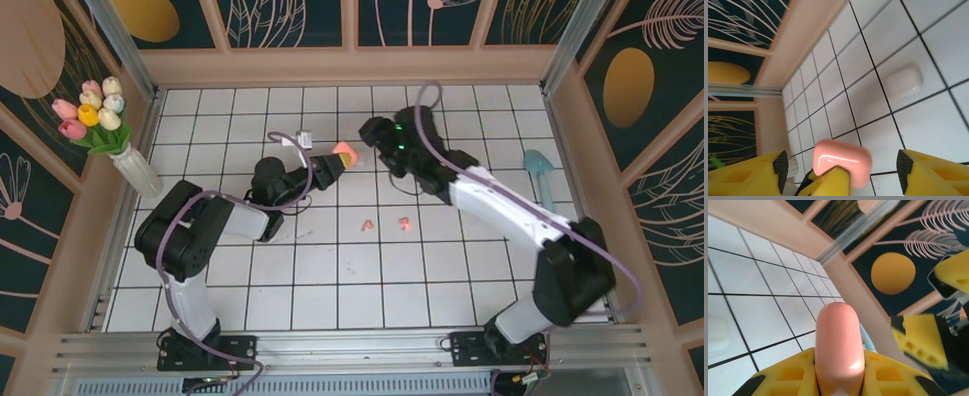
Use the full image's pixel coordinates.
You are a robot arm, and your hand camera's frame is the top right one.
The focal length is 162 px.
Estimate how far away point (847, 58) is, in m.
0.401
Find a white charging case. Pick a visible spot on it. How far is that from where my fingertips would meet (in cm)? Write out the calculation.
Where the fingertips would meet: pixel (841, 159), depth ≈ 9.3 cm
White charging case: pixel (904, 81), depth ≈ 26.1 cm
Ahead = object depth - fingertip depth = 26.1 - 9.3 = 16.8 cm
Right of the fingertips ≈ 10.6 cm
Down from the fingertips ≈ -6.3 cm
Straight-line distance = sqrt(ahead^2 + right^2 + down^2) = sqrt(16.8^2 + 10.6^2 + (-6.3)^2) = 20.8 cm
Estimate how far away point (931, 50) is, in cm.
24.7
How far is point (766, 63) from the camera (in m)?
0.608
